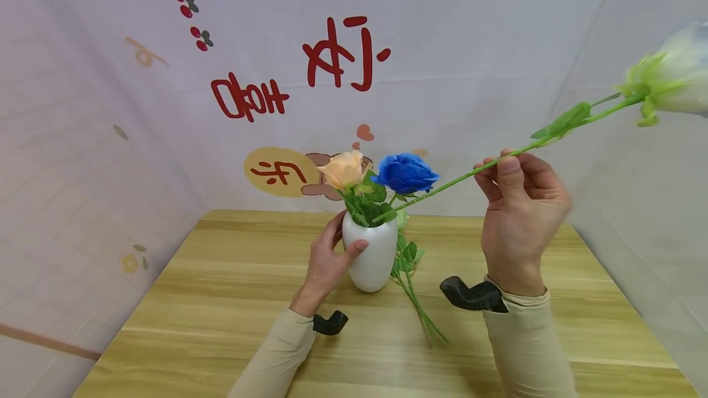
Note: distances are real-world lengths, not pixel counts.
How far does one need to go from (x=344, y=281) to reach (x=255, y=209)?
1.082 feet

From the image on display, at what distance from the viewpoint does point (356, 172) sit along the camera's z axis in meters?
0.36

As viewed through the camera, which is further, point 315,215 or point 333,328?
point 315,215

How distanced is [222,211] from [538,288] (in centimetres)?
75.4

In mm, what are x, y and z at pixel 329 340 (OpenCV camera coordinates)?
(-49, 294, 479)

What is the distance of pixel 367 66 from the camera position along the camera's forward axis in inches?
17.43

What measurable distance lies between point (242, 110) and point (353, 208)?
0.32m

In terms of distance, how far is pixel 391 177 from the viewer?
35.2cm

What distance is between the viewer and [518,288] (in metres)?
0.28

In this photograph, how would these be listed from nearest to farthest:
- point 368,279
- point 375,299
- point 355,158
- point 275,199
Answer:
point 355,158 < point 368,279 < point 375,299 < point 275,199

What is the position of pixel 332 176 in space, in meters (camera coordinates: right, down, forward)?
(-0.034, -0.035, 0.382)

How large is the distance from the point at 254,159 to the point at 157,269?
366 mm

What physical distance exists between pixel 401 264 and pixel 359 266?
0.19 meters

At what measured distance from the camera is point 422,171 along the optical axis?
1.099 feet

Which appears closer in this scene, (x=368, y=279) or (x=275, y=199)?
(x=368, y=279)

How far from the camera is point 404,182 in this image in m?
0.33

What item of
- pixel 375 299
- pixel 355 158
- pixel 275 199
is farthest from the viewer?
pixel 275 199

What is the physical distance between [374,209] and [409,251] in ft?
0.82

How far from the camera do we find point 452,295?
30.0cm

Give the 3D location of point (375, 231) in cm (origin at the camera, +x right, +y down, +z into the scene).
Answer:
(2.9, 5.5, 38.2)

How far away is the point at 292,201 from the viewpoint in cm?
70.1

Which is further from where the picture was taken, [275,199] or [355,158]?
[275,199]

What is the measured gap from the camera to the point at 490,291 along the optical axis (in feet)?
0.97
